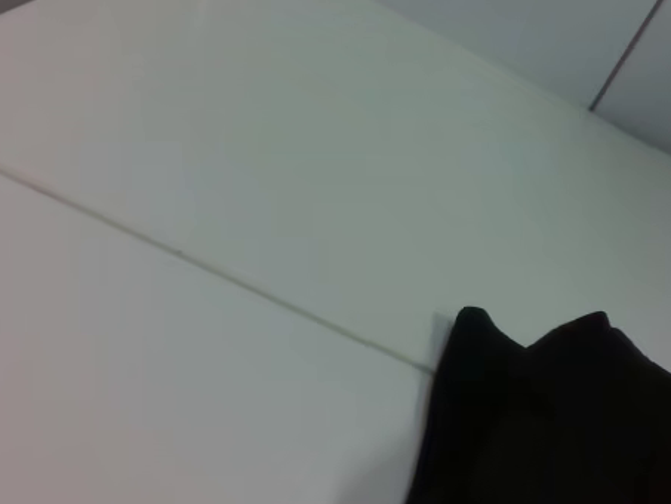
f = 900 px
What's the as-the-crow-flies distance from point (237, 129) to point (476, 292)? (Unit: centimeters) Round it.
=> About 14 cm.
If you measured straight from point (256, 186) to point (659, 442) with a ruler, what would you get? (Unit: centimeters) Round it.
=> About 20 cm.
Is point (476, 292) more distant from the camera than 20 cm?
=> Yes.
Would you say point (461, 435) is behind point (563, 94), depth-wise, from the camera's view?
=> No.
